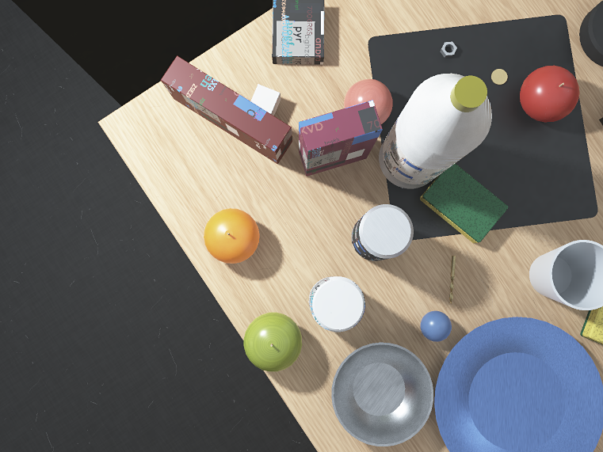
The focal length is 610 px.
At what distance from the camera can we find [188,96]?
2.577ft

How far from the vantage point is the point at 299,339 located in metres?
0.79

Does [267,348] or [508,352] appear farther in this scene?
[508,352]

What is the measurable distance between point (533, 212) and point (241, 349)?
2.903 feet

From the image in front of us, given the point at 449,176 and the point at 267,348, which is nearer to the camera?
the point at 267,348

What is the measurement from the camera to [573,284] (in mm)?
840

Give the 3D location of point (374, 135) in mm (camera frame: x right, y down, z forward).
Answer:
(85, -106, 717)

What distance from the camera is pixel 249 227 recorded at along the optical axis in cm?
79.9

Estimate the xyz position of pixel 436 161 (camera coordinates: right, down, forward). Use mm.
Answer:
(147, -70, 666)

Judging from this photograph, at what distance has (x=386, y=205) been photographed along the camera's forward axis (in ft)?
2.43

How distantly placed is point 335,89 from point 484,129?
305 mm

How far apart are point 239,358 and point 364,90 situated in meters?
0.91

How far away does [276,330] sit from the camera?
0.78m

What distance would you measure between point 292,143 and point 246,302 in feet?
0.77

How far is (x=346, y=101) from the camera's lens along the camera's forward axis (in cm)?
82.5

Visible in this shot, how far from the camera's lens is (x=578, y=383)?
0.83 meters

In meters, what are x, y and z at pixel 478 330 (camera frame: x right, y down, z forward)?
(0.240, 0.142, 0.831)

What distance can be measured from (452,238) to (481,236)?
0.143ft

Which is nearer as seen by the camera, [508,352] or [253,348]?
[253,348]

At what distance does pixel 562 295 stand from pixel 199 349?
950mm

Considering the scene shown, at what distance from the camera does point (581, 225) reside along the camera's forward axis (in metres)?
0.86
